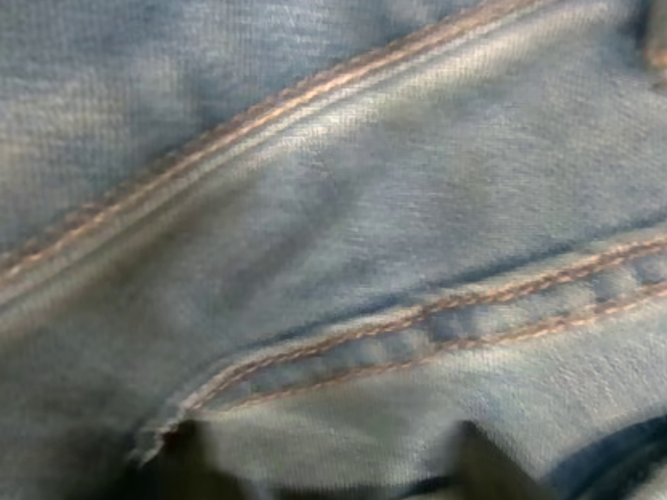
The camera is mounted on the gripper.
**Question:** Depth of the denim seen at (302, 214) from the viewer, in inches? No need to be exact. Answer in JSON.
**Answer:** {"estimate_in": 4}

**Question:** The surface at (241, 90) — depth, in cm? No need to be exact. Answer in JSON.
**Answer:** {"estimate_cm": 10}

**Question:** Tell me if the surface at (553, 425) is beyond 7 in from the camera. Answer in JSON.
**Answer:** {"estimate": false}

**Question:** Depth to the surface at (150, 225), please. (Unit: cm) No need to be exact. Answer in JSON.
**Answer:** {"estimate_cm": 10}

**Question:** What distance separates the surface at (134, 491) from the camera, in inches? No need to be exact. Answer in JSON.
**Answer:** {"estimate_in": 3}

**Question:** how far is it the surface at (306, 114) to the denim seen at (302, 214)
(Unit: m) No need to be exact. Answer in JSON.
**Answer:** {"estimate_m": 0.02}

